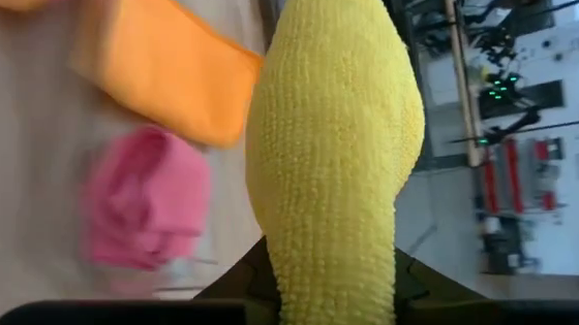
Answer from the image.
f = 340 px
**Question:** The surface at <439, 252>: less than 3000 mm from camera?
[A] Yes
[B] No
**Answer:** [B]

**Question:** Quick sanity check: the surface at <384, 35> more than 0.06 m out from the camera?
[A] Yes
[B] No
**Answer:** [A]

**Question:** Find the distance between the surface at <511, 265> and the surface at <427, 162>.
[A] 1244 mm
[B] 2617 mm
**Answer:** [B]

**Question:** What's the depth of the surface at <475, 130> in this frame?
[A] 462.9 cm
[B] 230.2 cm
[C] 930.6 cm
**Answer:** [B]

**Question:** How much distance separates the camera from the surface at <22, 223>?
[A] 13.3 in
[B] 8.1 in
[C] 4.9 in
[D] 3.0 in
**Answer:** [B]

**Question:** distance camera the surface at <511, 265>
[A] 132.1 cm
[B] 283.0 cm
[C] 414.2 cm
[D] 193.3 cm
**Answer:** [C]

